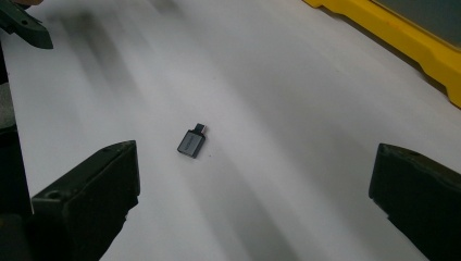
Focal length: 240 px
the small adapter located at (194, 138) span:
0.03 m.
